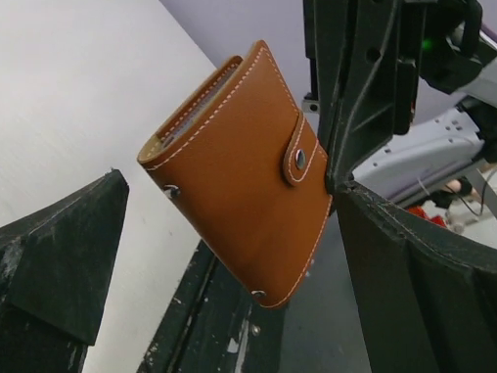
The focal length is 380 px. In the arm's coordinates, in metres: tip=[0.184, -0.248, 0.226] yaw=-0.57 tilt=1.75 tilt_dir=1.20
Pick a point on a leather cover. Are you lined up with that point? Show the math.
Leather cover: at (239, 160)
Spot straight below the gripper: (223, 196)
Offset right in the image ~ -0.001 m
Offset up in the image ~ 0.013 m
Image right, in the arm's axes = (cos(yaw), sin(yaw)) = (cos(-0.57), sin(-0.57)) = (0.842, -0.540)
Image up, in the arm's axes = (-sin(yaw), cos(yaw)) = (0.540, 0.842)
Move = offset right * image right + offset up * image up = -0.001 * (0.842, -0.540) + 0.013 * (0.540, 0.842) = (0.006, 0.011) m
Goal = tip + move = (0.184, -0.248) + (0.006, 0.011) = (0.190, -0.237) m
Length of the move = sqrt(0.006**2 + 0.011**2) = 0.013 m
Lined up (within 0.02 m)? 0.013 < 0.02, so yes
